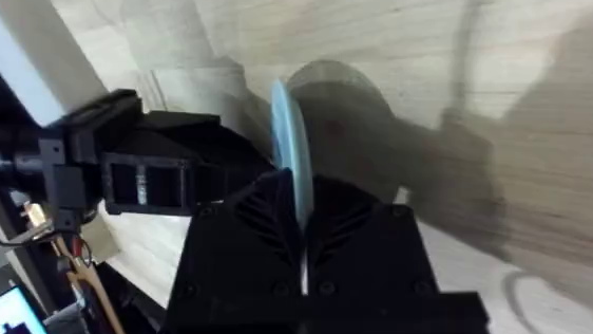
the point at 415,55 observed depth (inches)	7
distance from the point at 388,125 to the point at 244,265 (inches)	5
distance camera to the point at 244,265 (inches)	5
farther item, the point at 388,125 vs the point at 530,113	point at 388,125
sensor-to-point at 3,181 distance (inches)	9
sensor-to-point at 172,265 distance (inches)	22
